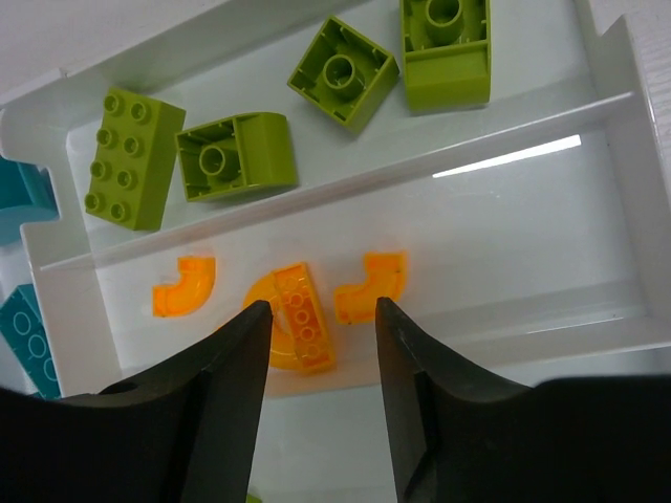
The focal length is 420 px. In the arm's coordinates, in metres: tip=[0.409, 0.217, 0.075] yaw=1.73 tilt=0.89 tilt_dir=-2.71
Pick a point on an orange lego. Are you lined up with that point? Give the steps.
Orange lego: pixel (354, 301)
Going straight down, the gripper lands at: (351, 296)
Error right in the image ≈ 0.002 m
Error up in the image ≈ -0.002 m
Image right, in the arm's axes = (cos(yaw), sin(yaw)) = (cos(1.73), sin(1.73)) = (-0.159, 0.987)
Image up, in the arm's axes = (-sin(yaw), cos(yaw)) = (-0.987, -0.159)
Move = error right * image right + error up * image up = 0.002 * (-0.159, 0.987) + (-0.002) * (-0.987, -0.159) = (0.002, 0.002) m
New position = tip + move = (0.409, 0.217) + (0.002, 0.002) = (0.411, 0.219) m
Length of the move = sqrt(0.002^2 + 0.002^2) = 0.003 m
Lined up (within 0.02 m)? 0.003 < 0.02, so yes
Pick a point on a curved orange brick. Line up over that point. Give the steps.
Curved orange brick: pixel (299, 345)
Going straight down, the gripper lands at: (351, 296)
Error right in the image ≈ -0.024 m
Error up in the image ≈ -0.023 m
Image right, in the arm's axes = (cos(yaw), sin(yaw)) = (cos(1.73), sin(1.73)) = (-0.159, 0.987)
Image up, in the arm's axes = (-sin(yaw), cos(yaw)) = (-0.987, -0.159)
Move = error right * image right + error up * image up = -0.024 * (-0.159, 0.987) + (-0.023) * (-0.987, -0.159) = (0.027, -0.020) m
New position = tip + move = (0.409, 0.217) + (0.027, -0.020) = (0.436, 0.197) m
Length of the move = sqrt(0.027^2 + (-0.020)^2) = 0.034 m
Already lined up (within 0.02 m)? 0.034 >= 0.02, so no
